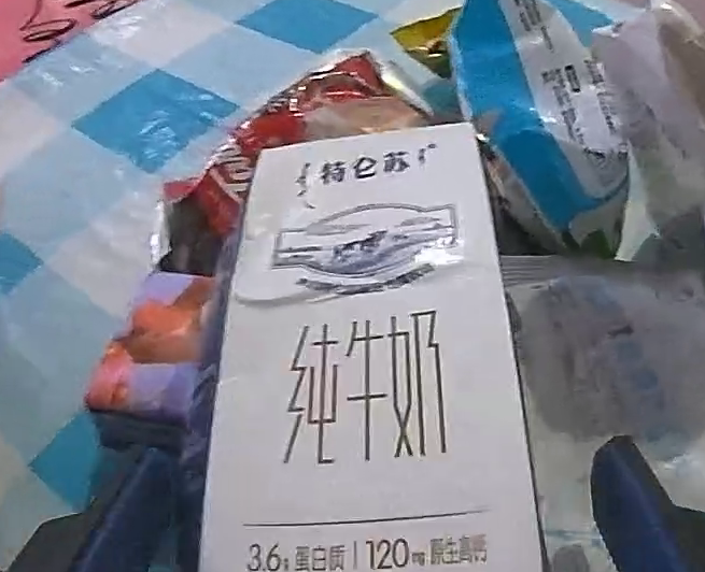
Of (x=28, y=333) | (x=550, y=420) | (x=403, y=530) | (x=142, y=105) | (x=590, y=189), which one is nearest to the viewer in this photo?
(x=403, y=530)

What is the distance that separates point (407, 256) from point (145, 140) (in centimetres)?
18.0

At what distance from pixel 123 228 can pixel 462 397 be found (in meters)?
0.170

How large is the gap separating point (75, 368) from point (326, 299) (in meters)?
0.113

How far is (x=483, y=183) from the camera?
136 mm

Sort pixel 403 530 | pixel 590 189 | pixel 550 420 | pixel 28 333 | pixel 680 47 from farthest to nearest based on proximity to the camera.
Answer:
pixel 28 333, pixel 590 189, pixel 550 420, pixel 680 47, pixel 403 530

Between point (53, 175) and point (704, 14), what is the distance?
1357 millimetres

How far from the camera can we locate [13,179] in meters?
0.249

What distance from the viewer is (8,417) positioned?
0.183 meters

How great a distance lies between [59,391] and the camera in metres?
0.191

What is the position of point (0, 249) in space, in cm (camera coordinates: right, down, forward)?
(-13.3, -1.3, 22.5)

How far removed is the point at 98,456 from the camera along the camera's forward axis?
0.588 feet

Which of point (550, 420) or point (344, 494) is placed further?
point (550, 420)

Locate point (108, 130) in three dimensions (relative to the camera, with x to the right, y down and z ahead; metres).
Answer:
(-0.107, -0.067, 0.270)

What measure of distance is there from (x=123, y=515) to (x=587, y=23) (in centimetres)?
38.0

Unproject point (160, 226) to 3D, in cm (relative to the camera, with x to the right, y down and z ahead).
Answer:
(-7.0, -2.2, 23.6)

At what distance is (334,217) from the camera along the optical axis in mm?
137

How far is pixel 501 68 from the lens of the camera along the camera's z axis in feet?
0.654

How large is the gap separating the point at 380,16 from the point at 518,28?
0.538 feet

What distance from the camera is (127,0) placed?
560 mm

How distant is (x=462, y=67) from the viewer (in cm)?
20.6

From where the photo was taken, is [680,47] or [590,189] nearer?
[680,47]

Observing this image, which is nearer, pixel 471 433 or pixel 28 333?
pixel 471 433
